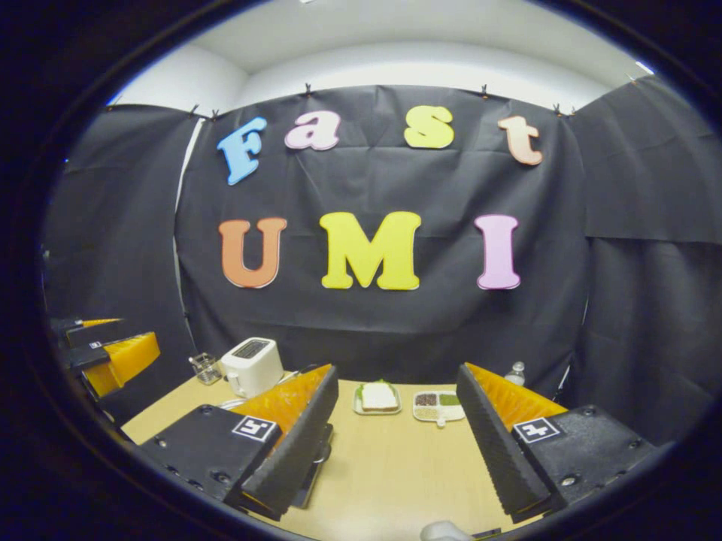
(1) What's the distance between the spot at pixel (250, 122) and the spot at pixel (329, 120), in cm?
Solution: About 40.8 centimeters
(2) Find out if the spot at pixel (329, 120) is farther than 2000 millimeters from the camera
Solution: No
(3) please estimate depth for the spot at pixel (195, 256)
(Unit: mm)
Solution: About 926 millimeters
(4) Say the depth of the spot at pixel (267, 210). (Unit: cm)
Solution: About 86.9 centimeters
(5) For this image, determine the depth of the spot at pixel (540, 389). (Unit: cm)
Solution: About 76.9 centimeters
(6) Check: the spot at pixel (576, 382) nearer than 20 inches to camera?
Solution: No
